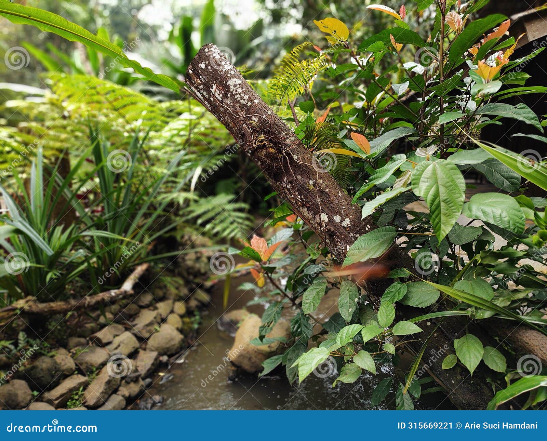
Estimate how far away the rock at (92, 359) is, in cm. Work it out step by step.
Edge pixels: (78, 367), (106, 349)
Physical span ≈ 18.3 cm
Span in pixels = √((106 − 78)² + (367 − 349)²) = 33 px
Focal length ≈ 350 px
Distance from the camera = focal length × physical span ÷ span in pixels = 350 × 18.3 ÷ 33 = 194.1 cm
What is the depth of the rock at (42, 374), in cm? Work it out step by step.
Edge pixels: (29, 385), (58, 364)
Physical span ≈ 18.6 cm
Span in pixels = √((58 − 29)² + (385 − 364)²) = 36 px
Distance from the camera = focal length × physical span ÷ span in pixels = 350 × 18.6 ÷ 36 = 180.8 cm
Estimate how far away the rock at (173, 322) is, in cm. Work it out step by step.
Edge pixels: (166, 317), (182, 326)
Physical span ≈ 13.0 cm
Span in pixels = √((182 − 166)² + (326 − 317)²) = 18 px
Distance from the camera = focal length × physical span ÷ span in pixels = 350 × 13.0 ÷ 18 = 252.8 cm
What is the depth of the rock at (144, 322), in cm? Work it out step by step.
Edge pixels: (156, 310), (138, 337)
Physical span ≈ 21.9 cm
Span in pixels = √((156 − 138)² + (337 − 310)²) = 32 px
Distance from the camera = focal length × physical span ÷ span in pixels = 350 × 21.9 ÷ 32 = 239.5 cm
